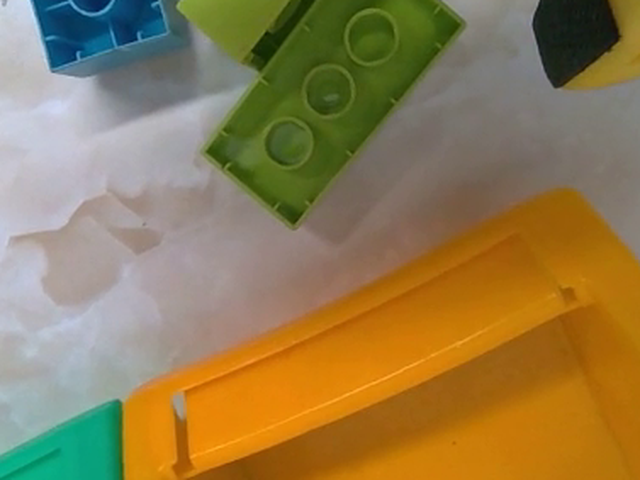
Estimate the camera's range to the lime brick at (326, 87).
The depth is 16.9 cm.
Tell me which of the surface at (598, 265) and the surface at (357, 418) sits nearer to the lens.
Closer: the surface at (598, 265)
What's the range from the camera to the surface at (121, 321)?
19.4 cm or so.
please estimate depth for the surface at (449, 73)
That's 17.7 cm.
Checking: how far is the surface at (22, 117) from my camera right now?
Looks like 18.6 cm.
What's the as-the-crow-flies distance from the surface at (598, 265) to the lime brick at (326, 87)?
About 7.6 cm.
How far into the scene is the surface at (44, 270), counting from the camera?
Estimated at 19.3 cm.
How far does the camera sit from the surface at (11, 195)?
19.0 cm from the camera.
